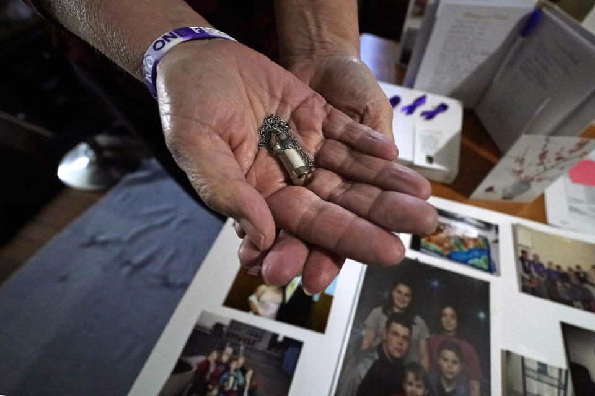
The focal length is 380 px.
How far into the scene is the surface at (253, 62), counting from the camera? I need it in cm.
It's about 29.5 cm away.
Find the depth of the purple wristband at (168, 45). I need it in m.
The purple wristband at (168, 45) sits about 0.266 m away.
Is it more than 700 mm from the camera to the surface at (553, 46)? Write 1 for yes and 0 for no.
0
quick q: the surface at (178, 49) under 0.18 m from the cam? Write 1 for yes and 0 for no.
0
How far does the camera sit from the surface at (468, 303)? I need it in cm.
31.0 cm, roughly.
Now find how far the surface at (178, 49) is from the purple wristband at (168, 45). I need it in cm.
Straight line: 0.8 cm.
